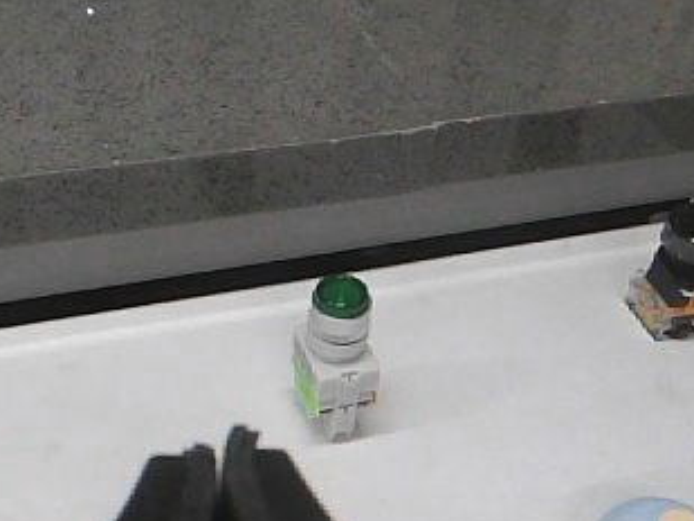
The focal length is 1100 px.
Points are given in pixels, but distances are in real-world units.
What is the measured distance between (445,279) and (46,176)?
0.23 metres

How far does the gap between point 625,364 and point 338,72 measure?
0.689 ft

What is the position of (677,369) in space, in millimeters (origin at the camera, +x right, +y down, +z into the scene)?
(165, 55, 581)

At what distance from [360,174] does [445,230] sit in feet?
0.29

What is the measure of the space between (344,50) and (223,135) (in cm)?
11.1

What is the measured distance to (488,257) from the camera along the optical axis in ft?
2.08

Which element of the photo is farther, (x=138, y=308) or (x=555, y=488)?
(x=138, y=308)

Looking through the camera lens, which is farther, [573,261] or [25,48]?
[573,261]

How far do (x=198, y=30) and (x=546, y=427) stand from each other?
0.28 meters

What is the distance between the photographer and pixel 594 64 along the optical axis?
2.040ft

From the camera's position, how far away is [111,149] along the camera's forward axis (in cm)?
50.8

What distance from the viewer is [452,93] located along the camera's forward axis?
58.1 centimetres

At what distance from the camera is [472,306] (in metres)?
0.60

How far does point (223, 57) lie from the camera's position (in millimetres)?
588

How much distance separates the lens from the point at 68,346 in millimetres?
537

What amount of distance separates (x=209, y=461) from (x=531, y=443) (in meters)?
0.43

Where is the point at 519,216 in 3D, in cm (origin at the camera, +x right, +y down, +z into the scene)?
(9.7, -2.5, 64.3)

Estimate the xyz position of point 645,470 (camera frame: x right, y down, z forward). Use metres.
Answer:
(0.136, 0.096, 0.527)

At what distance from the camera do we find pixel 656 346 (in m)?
0.59

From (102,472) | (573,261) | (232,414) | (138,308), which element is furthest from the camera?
(573,261)

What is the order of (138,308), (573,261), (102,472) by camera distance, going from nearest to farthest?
(102,472), (138,308), (573,261)

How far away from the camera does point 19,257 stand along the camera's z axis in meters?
0.52

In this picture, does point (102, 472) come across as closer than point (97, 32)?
Yes
